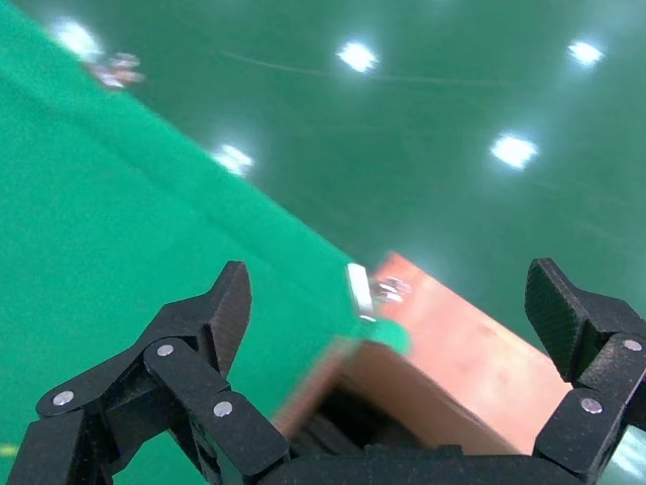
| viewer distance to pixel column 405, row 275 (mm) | 543 |
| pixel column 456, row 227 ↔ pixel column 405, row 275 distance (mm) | 98 |
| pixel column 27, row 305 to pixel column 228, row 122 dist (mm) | 329 |
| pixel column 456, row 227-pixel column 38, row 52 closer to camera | pixel column 456, row 227 |
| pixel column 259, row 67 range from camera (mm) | 664 |
